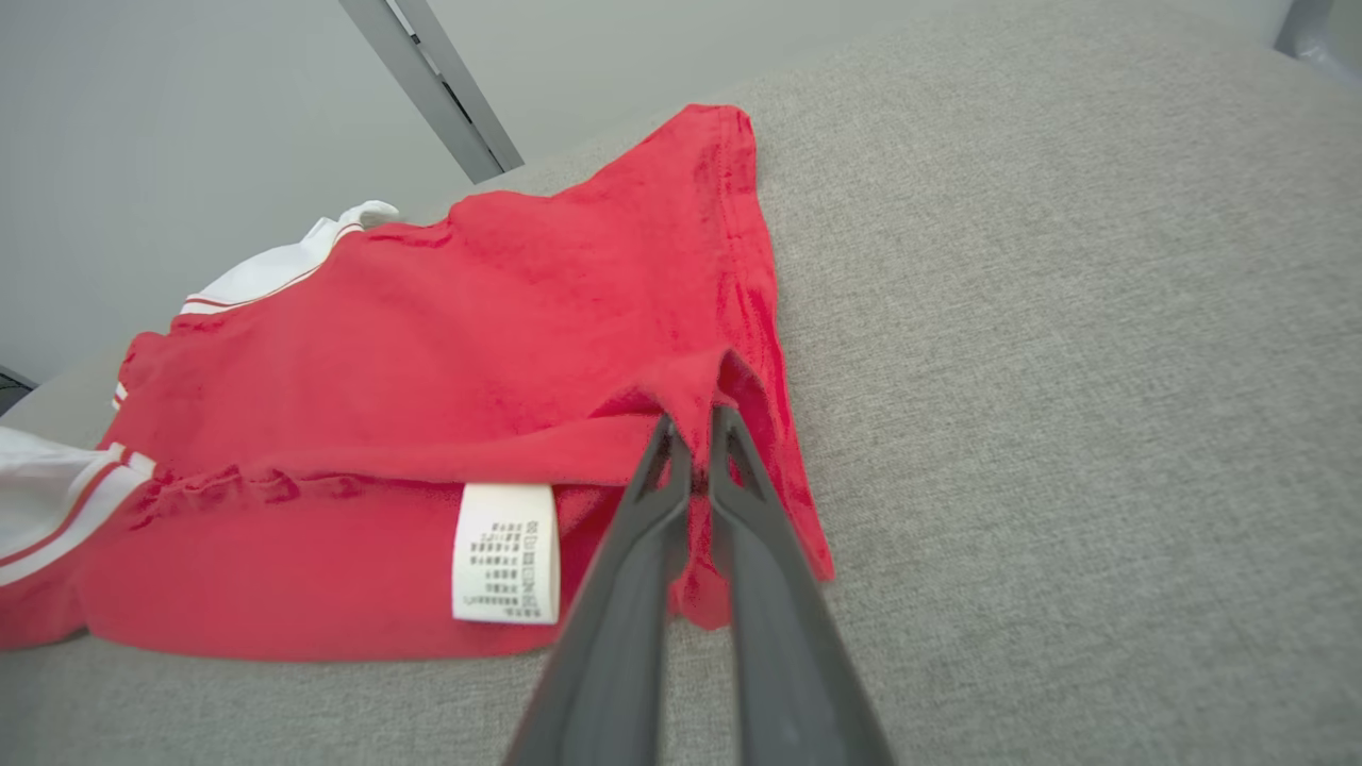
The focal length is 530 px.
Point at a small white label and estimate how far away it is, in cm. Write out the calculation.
Location: (508, 517)
Edge pixels: (455, 552), (558, 555)
Apparent size = √((558 - 455)² + (555 - 552)²) = 103 px
Physical size ≈ 2.5 cm
Depth = focal length × physical size / apparent size = 530 × 2.5 / 103 = 12.9 cm
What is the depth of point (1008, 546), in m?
0.132
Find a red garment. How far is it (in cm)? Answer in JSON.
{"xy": [480, 352], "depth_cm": 21.9}
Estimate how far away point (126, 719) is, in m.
0.185
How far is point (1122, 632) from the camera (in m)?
0.116
